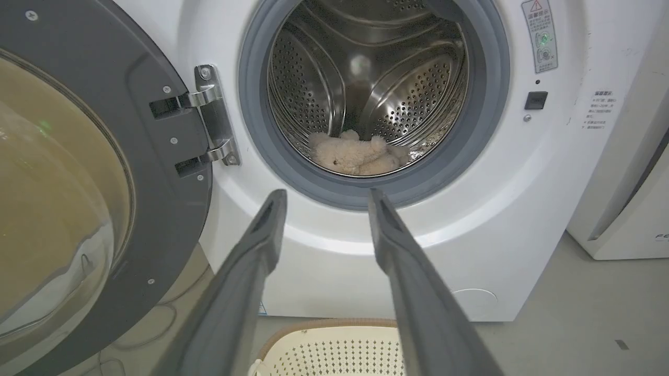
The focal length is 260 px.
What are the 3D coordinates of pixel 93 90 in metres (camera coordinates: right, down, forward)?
(-0.230, -0.088, 0.239)

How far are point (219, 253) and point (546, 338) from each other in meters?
0.695

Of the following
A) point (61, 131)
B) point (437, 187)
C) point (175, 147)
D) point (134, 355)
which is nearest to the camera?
point (61, 131)

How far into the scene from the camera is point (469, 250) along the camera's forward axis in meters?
0.423

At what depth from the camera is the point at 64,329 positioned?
0.731 feet

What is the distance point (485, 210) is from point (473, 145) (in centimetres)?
11.2

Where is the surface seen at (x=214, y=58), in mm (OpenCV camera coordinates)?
(-148, -156, 322)

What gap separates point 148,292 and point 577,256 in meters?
0.995

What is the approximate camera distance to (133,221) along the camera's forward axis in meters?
0.300

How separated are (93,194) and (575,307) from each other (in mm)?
900

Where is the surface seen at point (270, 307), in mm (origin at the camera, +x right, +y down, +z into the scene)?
(-135, 280, 562)

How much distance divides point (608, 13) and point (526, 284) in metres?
0.430

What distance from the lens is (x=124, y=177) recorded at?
0.911 ft

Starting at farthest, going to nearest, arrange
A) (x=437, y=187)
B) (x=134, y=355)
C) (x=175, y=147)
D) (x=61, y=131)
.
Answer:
(x=134, y=355)
(x=437, y=187)
(x=175, y=147)
(x=61, y=131)

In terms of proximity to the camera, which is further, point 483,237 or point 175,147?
point 483,237

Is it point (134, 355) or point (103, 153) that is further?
point (134, 355)

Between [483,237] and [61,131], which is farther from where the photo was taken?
[483,237]

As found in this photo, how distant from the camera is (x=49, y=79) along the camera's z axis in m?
0.216

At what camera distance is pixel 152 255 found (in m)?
0.328

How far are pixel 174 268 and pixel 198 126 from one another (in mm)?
202

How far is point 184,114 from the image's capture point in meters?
0.299

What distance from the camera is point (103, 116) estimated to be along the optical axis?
25.0 cm

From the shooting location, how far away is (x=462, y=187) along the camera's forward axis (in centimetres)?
38.6
